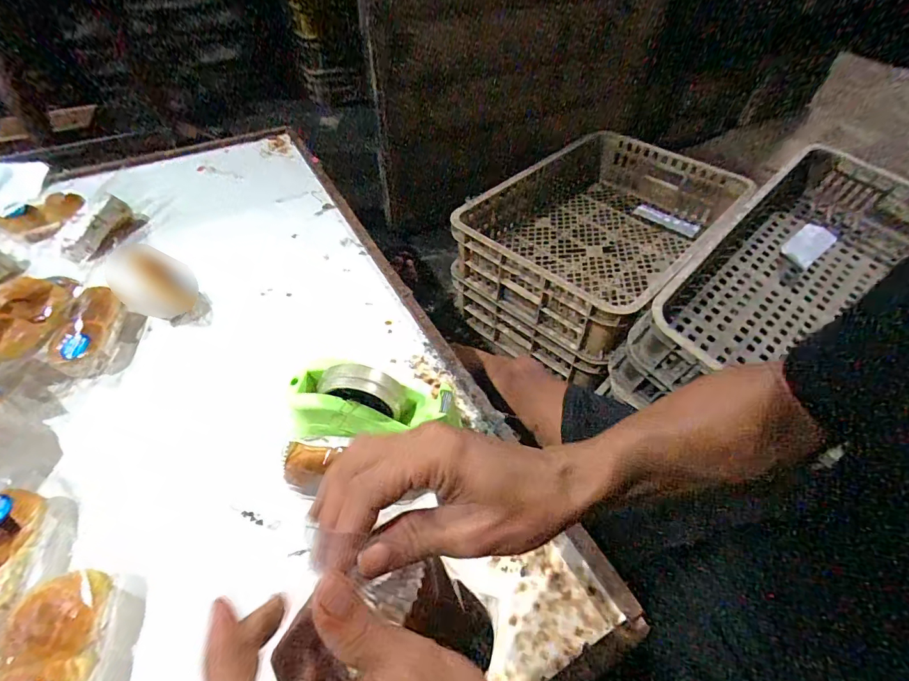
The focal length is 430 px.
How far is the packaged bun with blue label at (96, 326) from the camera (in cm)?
61.5
